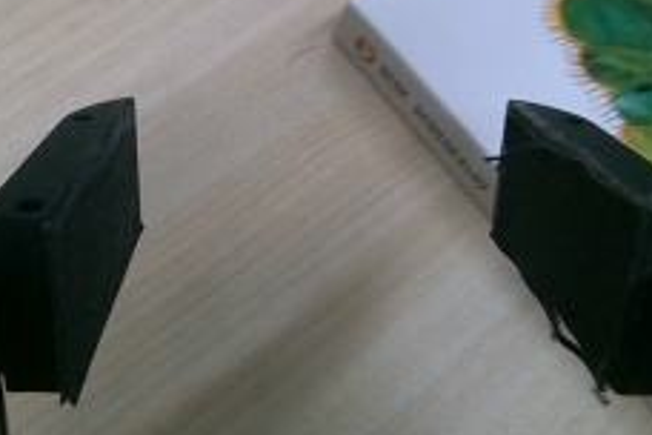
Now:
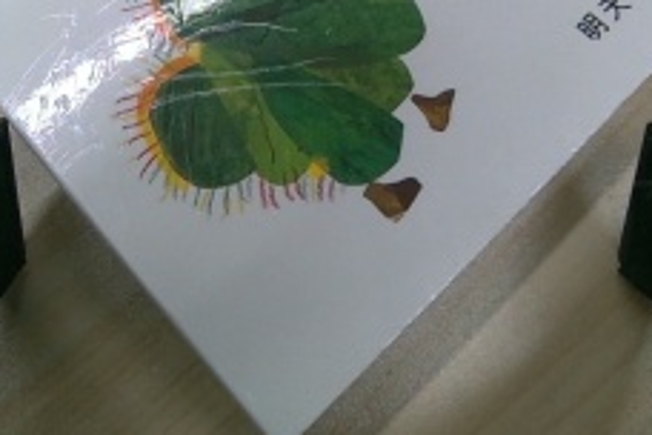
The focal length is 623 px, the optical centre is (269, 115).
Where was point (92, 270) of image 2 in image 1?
hidden
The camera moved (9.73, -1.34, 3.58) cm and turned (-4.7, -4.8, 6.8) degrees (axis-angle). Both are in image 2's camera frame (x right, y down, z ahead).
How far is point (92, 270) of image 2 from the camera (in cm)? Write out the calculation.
In image 1: hidden, so can't triangulate
Depth ≈ 9.8 cm
